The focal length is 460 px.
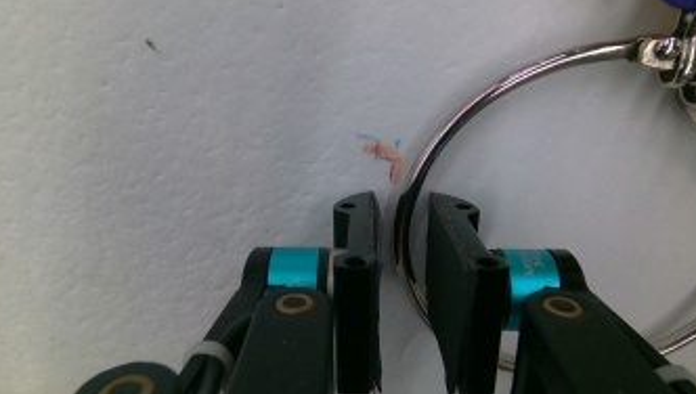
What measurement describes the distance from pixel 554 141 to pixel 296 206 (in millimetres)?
61

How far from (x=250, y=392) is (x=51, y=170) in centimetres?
8.1

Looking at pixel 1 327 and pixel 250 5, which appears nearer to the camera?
pixel 250 5

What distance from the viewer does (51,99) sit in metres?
0.098

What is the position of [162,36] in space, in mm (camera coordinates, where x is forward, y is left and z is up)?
(94, 38, 33)

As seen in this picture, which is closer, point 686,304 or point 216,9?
point 216,9

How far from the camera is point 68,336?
0.394ft

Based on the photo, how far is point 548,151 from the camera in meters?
0.104

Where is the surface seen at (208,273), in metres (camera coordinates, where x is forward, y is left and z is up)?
(0.114, 0.035, -0.019)

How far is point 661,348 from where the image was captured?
0.406 ft

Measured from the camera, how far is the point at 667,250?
113mm

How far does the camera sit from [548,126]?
0.102 m

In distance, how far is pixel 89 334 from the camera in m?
0.120

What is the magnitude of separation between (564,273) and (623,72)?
52 millimetres

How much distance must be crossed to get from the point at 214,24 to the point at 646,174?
10.3cm

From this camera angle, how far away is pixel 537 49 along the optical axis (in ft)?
0.314

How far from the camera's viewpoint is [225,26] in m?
0.094

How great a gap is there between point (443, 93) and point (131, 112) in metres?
0.068

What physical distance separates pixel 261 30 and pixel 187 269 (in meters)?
0.060

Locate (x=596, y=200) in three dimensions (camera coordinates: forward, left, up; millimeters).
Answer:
(108, -60, -1)
